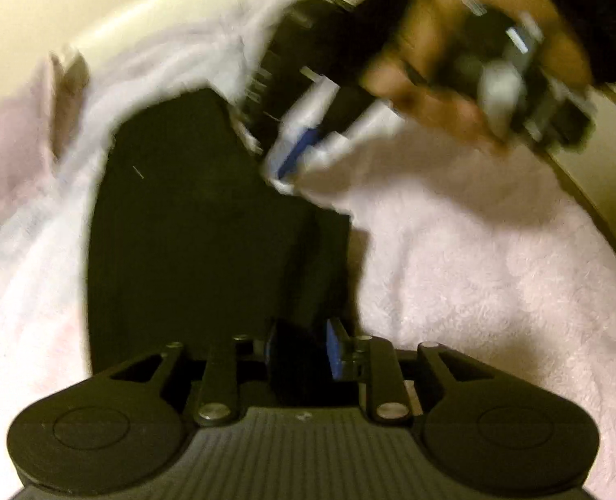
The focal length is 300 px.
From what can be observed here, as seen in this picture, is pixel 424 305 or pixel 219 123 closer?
pixel 424 305

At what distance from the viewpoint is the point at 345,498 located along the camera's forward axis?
0.037m

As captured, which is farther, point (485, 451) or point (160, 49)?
point (160, 49)

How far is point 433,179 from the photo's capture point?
0.724 ft

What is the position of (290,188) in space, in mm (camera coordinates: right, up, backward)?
(-15, 52, -255)

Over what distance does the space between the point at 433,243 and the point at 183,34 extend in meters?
0.782

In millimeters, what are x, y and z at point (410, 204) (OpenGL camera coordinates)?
(76, 34, -216)

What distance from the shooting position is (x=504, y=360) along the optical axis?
145 mm

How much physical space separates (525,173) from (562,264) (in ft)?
0.275

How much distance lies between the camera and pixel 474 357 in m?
0.152

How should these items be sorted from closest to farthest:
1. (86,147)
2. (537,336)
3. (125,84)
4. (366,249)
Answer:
(537,336)
(366,249)
(86,147)
(125,84)

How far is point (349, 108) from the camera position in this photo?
7.16 inches

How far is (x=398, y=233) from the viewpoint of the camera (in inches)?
8.11

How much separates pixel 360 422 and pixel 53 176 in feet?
2.112

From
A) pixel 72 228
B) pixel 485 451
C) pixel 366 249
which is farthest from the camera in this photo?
pixel 72 228

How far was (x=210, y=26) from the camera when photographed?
576 millimetres

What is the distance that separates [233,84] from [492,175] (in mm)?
325

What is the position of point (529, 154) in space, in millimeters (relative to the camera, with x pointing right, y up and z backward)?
(195, 86, -206)

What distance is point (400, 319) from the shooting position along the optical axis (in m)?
0.177

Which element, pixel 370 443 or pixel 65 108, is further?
pixel 65 108

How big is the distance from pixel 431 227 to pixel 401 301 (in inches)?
2.33

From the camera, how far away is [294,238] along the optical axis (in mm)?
189

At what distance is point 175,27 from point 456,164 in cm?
80.7
